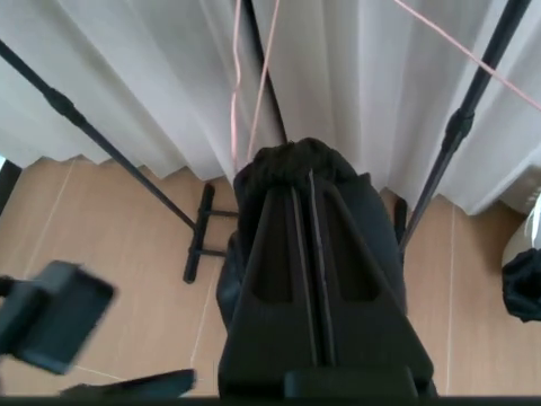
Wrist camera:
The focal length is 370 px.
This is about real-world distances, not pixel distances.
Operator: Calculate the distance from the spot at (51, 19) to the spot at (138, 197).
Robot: 87 cm
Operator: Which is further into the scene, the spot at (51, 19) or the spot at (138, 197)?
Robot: the spot at (138, 197)
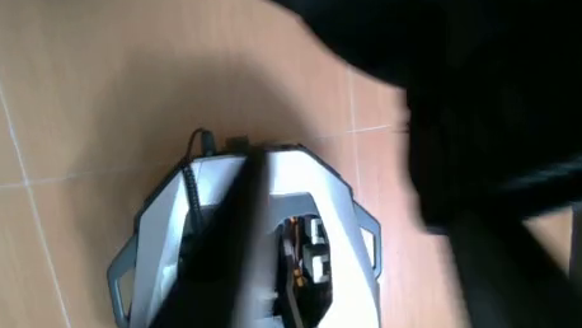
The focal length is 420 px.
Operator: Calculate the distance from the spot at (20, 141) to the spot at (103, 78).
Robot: 24 cm
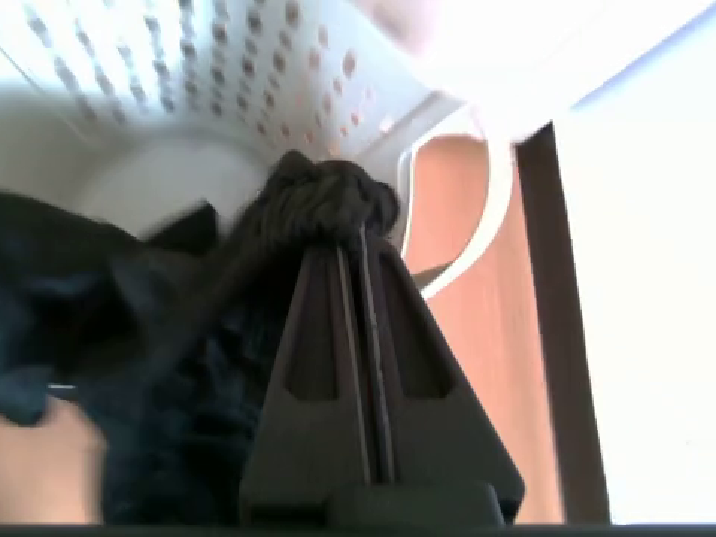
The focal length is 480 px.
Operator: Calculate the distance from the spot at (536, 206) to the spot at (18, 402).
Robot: 71 cm
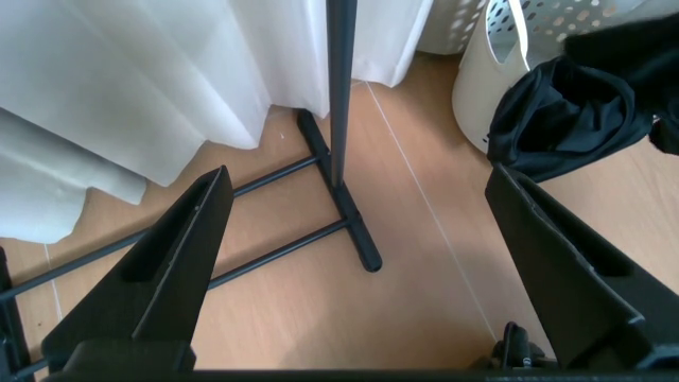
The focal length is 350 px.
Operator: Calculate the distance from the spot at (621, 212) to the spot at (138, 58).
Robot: 102 cm
